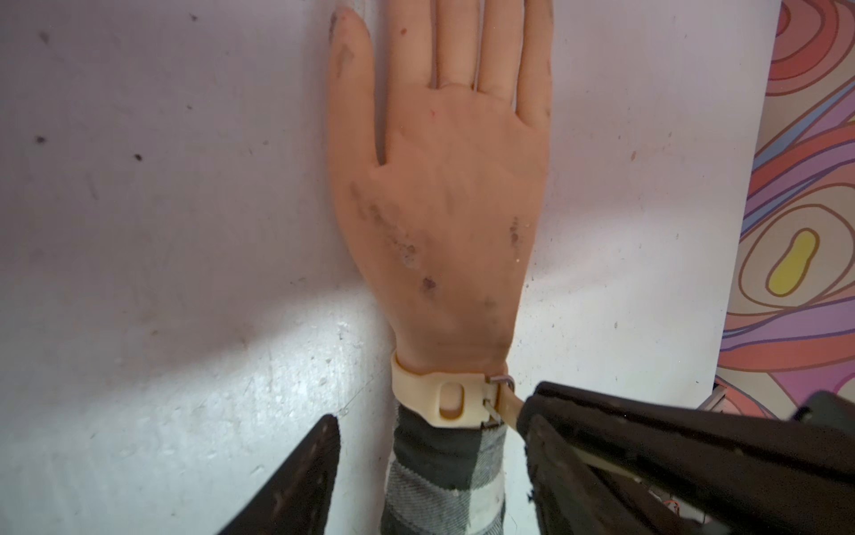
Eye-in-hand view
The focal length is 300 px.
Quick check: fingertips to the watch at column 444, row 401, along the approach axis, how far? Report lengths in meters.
Roughly 0.024 meters.
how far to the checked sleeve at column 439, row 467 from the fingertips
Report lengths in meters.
About 0.042 meters.
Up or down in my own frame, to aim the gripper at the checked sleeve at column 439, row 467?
Down.
